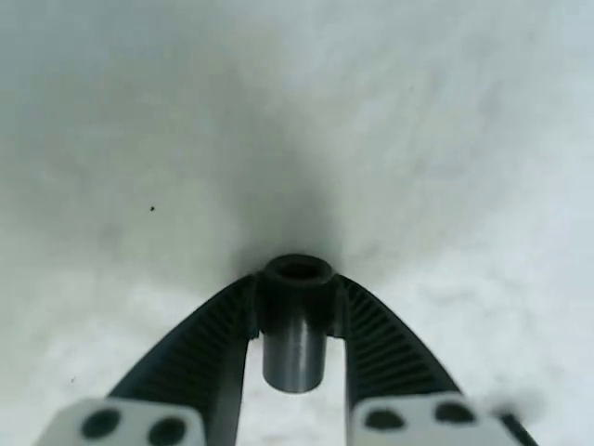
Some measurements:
From the surface at 116,334 to the surface at 457,30 it is 113 mm.
Measured from the camera, the farther of the surface at 111,294 and the surface at 485,348 is the surface at 485,348.
The picture puts the black sleeve at 295,324 at a depth of 101 mm.
The distance between the camera and the surface at 457,30 comes out to 96 mm.
Looking through the camera, the surface at 238,86 is about 94 mm away.
In camera coordinates, the surface at 29,290 has a depth of 104 mm.
From the lens, the surface at 116,334 is about 111 mm away.
